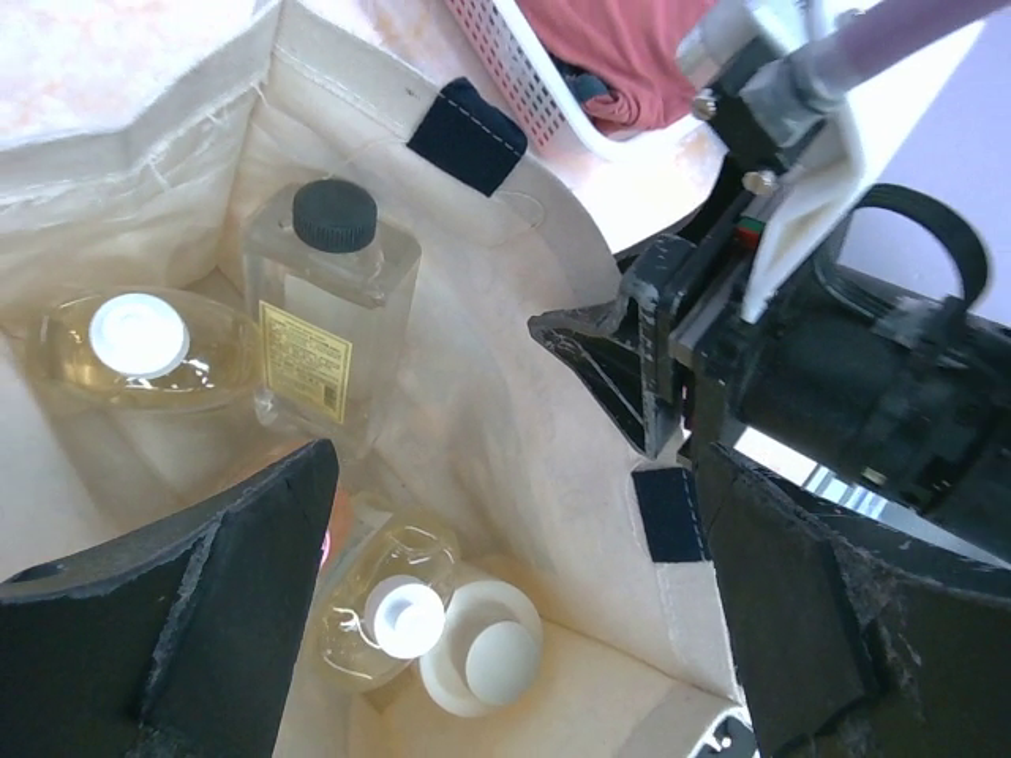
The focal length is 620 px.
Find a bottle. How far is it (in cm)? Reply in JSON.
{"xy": [384, 592], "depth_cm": 25.5}
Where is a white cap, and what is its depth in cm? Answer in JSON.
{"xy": [138, 335], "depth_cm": 21.5}
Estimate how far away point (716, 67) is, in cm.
11.5
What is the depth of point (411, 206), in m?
0.263
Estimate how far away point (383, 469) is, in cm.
43.1
